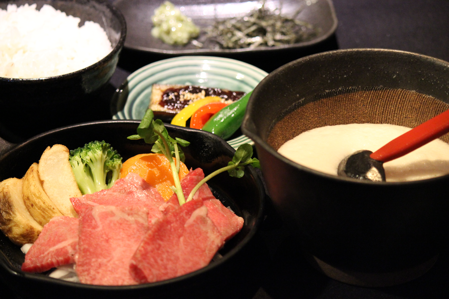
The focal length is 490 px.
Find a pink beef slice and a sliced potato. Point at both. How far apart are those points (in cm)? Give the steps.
Pink beef slice: at (176, 244), depth ~ 27.6 cm
Sliced potato: at (59, 178), depth ~ 32.7 cm
Offset in the image plane ~ 9.0 cm
Depth offset = 32.7 - 27.6 = 5.1 cm
Total distance = sqrt(offset in the image plane**2 + depth offset**2) = sqrt(9.0**2 + 5.1**2) = 10.3 cm
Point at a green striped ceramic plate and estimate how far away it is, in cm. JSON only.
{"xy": [188, 76], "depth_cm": 50.1}
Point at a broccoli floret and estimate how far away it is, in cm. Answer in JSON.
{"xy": [95, 166], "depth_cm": 34.0}
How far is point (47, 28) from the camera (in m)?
0.453
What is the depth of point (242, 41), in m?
0.576
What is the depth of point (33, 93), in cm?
37.5
